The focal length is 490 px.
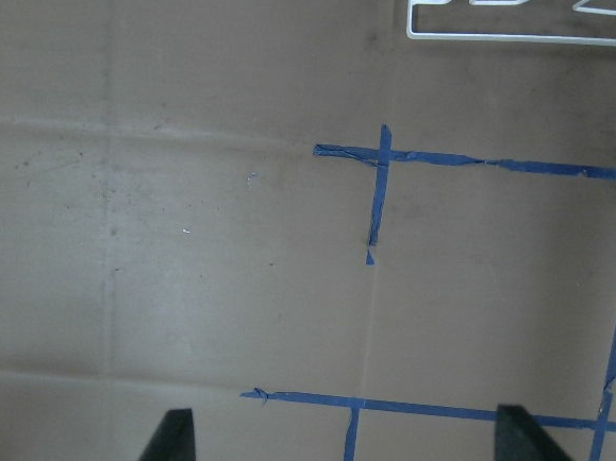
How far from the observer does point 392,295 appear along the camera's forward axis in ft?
1.541

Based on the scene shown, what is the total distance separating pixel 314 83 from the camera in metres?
0.444

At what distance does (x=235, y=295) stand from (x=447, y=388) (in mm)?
225

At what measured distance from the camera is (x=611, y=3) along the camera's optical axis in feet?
1.395

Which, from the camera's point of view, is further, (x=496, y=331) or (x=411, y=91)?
(x=496, y=331)

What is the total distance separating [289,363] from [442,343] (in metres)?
0.148

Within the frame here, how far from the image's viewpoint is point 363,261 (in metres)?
0.466

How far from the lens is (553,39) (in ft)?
1.410

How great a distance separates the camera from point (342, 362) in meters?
0.481

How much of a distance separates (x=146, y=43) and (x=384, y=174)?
24.4 centimetres

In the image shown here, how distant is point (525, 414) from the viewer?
0.137 metres

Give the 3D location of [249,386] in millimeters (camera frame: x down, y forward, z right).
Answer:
(155, 488, -58)

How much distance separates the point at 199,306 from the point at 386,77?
0.903ft

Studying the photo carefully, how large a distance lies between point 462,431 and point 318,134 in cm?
32.3

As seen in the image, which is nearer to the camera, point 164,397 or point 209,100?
point 209,100

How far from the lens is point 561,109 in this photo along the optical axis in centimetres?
44.1

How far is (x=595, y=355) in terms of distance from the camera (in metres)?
0.472

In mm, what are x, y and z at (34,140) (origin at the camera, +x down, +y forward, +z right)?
(-83, 459, -254)

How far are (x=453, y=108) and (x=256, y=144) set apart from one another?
7.05 inches

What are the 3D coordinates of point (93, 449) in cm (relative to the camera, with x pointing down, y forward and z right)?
(22.6, 50.3, -22.1)

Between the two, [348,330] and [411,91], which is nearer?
[411,91]
